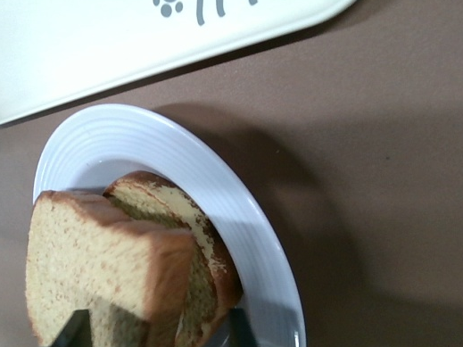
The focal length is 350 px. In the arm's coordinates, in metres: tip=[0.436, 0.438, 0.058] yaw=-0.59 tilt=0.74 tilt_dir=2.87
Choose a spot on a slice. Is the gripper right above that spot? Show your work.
Slice: at (102, 261)
Spot straight below the gripper: (159, 322)
Offset right in the image: about -0.025 m
Offset up in the image: about 0.029 m
Image right, in the arm's axes = (cos(yaw), sin(yaw)) = (cos(-0.59), sin(-0.59)) = (0.831, -0.556)
Image up, in the arm's axes = (-sin(yaw), cos(yaw)) = (0.556, 0.831)
Move = offset right * image right + offset up * image up = -0.025 * (0.831, -0.556) + 0.029 * (0.556, 0.831) = (-0.005, 0.038) m
Goal = tip + move = (0.436, 0.438) + (-0.005, 0.038) = (0.431, 0.476) m
Length of the move = sqrt((-0.005)^2 + 0.038^2) = 0.038 m
Lined up (within 0.02 m)? 0.038 >= 0.02, so no
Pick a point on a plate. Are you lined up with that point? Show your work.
Plate: at (103, 142)
Spot straight below the gripper: (159, 322)
Offset right in the image: about -0.067 m
Offset up in the image: about 0.075 m
Image right, in the arm's axes = (cos(yaw), sin(yaw)) = (cos(-0.59), sin(-0.59)) = (0.831, -0.556)
Image up, in the arm's axes = (-sin(yaw), cos(yaw)) = (0.556, 0.831)
Move = offset right * image right + offset up * image up = -0.067 * (0.831, -0.556) + 0.075 * (0.556, 0.831) = (-0.014, 0.100) m
Goal = tip + move = (0.436, 0.438) + (-0.014, 0.100) = (0.422, 0.538) m
Length of the move = sqrt((-0.014)^2 + 0.100^2) = 0.101 m
Lined up (within 0.02 m)? 0.101 >= 0.02, so no
